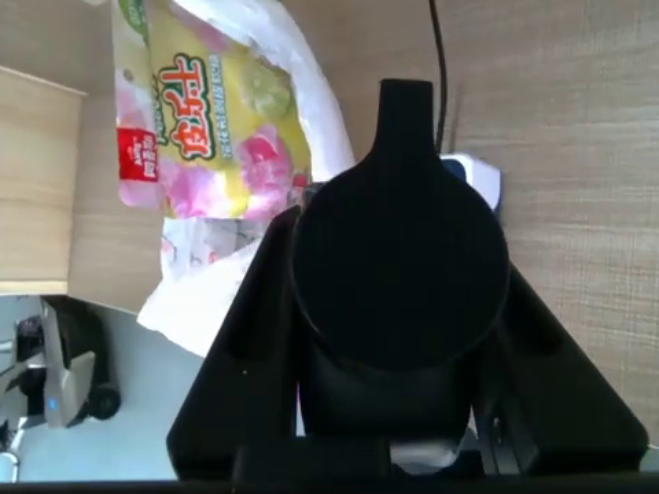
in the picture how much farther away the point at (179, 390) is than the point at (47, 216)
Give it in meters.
Around 0.820 metres, I think.
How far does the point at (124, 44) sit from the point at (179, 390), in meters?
I'd say 1.406 metres.
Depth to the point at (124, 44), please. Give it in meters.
Maybe 0.332 metres.
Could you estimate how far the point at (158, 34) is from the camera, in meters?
It's about 0.351 metres away.
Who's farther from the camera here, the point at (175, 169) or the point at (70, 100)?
The point at (70, 100) is the more distant one.
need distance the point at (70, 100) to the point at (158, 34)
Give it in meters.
Around 0.455 metres.
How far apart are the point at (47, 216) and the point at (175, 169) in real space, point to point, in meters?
I'd say 0.490 metres.
